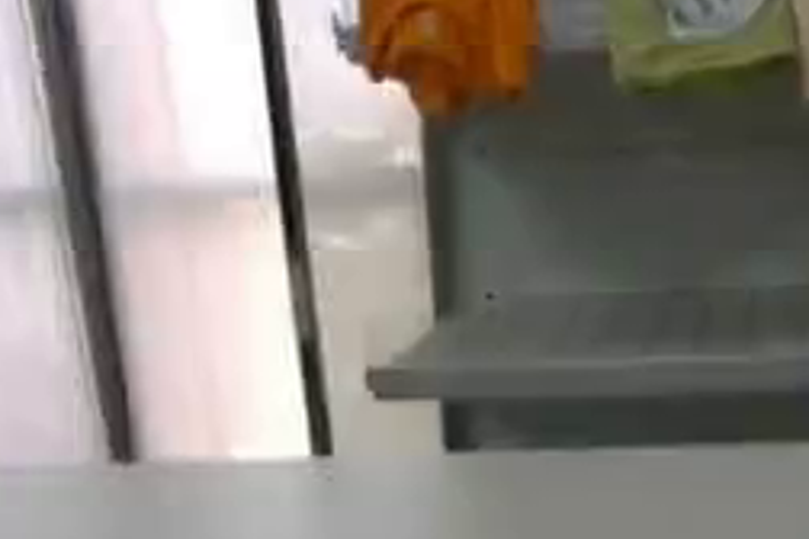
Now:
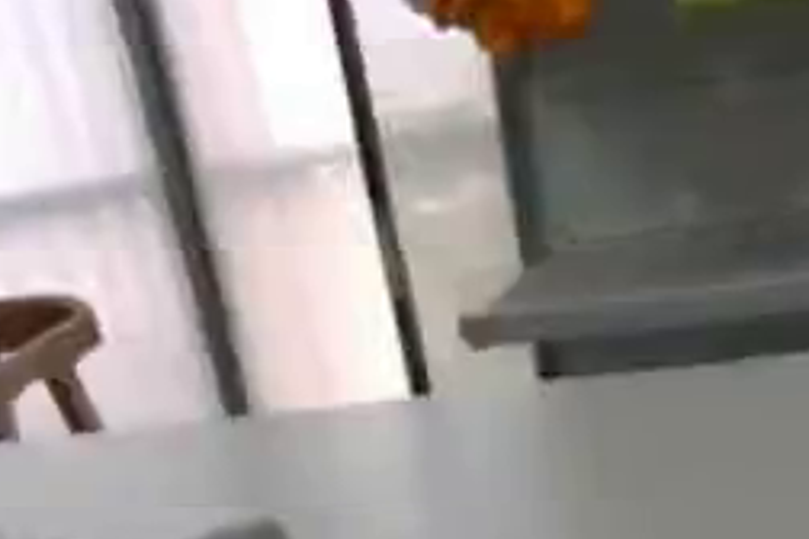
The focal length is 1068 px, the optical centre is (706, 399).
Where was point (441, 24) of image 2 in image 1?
[375, 74]
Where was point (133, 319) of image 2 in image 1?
[16, 336]
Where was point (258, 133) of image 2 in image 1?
[172, 159]
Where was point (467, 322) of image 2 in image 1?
[374, 372]
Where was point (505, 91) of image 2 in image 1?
[434, 146]
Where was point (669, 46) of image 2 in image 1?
[602, 116]
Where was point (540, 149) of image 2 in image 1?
[464, 204]
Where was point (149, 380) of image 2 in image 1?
[27, 401]
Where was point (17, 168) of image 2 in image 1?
out of view
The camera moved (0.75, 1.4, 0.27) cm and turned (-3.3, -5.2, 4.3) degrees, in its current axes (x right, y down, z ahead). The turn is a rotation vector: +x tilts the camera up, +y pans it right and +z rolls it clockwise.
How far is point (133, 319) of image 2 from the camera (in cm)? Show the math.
In image 1: (16, 336)
Lens distortion: small
Corrected for the turn = (16, 336) rotated by (3.3, 5.2, -4.3) degrees = (139, 325)
Shift in x = 139 − 133 = 6 px, too small to triangulate
Estimated depth ≈ 196.8 cm
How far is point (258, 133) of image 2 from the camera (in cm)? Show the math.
In image 1: (172, 159)
Lens distortion: small
Corrected for the turn = (172, 159) rotated by (3.3, 5.2, -4.3) degrees = (264, 141)
Shift in y = 141 − 133 = 8 px, too small to triangulate
Estimated depth ≈ 181.8 cm
